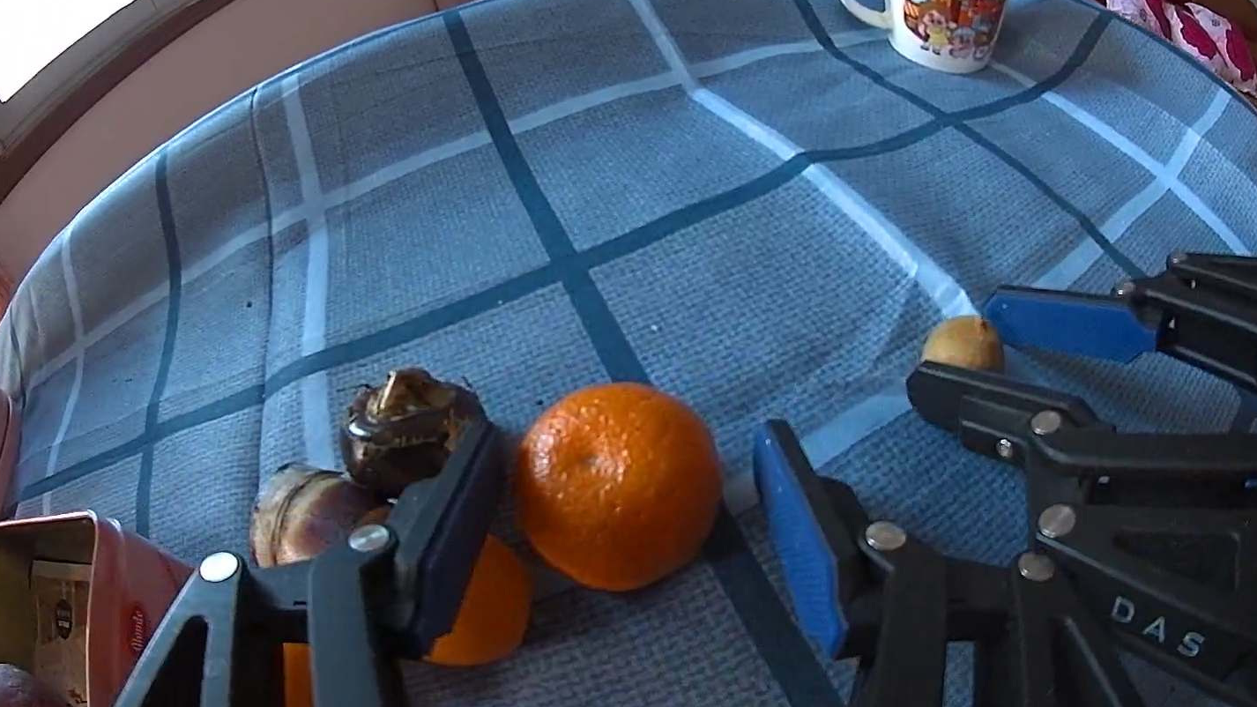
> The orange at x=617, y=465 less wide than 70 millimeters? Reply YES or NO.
YES.
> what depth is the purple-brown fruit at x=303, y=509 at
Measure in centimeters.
10.5
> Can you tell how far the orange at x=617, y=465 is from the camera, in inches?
4.0
